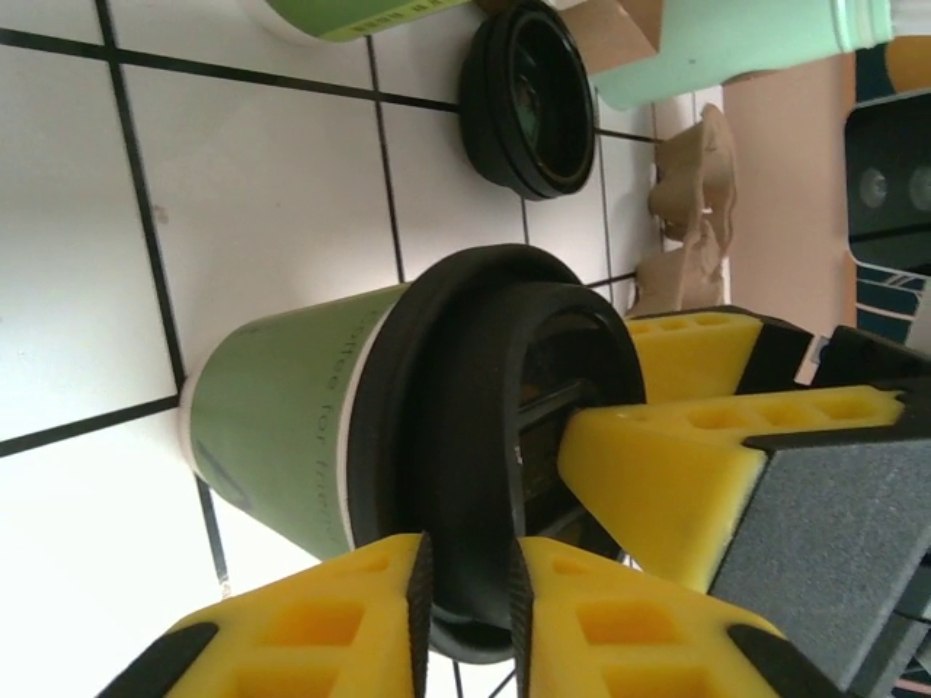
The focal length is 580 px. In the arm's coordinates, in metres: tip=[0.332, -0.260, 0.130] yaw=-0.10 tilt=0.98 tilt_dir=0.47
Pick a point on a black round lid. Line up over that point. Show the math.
Black round lid: pixel (458, 422)
Where the gripper would land: (463, 559)
Offset right in the image ≈ -0.001 m
Offset up in the image ≈ 0.023 m
Image right, in the arm's axes = (cos(yaw), sin(yaw)) = (cos(-0.10), sin(-0.10)) = (0.995, -0.100)
Image up, in the arm's axes = (-sin(yaw), cos(yaw)) = (0.100, 0.995)
Move = offset right × image right + offset up × image up = -0.001 × (0.995, -0.100) + 0.023 × (0.100, 0.995) = (0.001, 0.023) m
New position = tip + move = (0.332, -0.260) + (0.001, 0.023) = (0.333, -0.237) m
Length of the move = √(0.001² + 0.023²) = 0.023 m
Lined up before the move (within 0.02 m)? 0.023 ≥ 0.02, so no
